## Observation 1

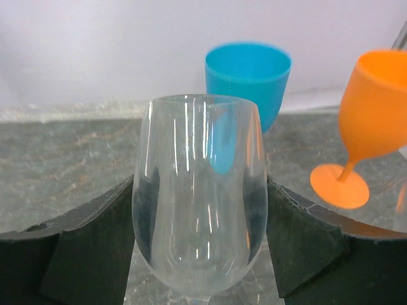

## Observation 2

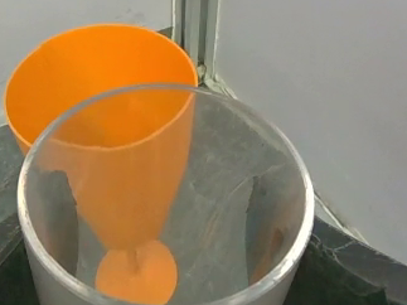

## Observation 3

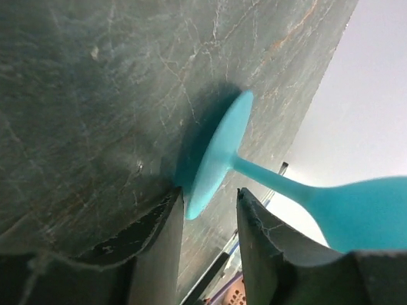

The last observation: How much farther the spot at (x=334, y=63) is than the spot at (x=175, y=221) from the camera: 29.3 cm.
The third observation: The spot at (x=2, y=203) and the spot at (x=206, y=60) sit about 7.9 cm from each other.
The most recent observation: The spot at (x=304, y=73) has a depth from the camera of 27.5 cm.
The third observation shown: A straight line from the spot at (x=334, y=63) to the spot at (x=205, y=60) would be 35.9 cm long.
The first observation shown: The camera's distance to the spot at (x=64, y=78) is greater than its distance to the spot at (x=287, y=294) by 28.7 cm.
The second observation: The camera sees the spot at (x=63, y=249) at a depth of 12.7 cm.
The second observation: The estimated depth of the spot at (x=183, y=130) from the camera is 12.3 cm.
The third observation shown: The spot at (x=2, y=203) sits 6.6 cm from the camera.
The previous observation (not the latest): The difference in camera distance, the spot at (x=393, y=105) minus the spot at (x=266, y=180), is 19.8 cm.
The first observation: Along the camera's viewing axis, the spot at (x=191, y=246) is 9.9 cm out.
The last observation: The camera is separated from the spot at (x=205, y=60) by 11.1 cm.
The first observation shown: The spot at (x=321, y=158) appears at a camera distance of 36.7 cm.
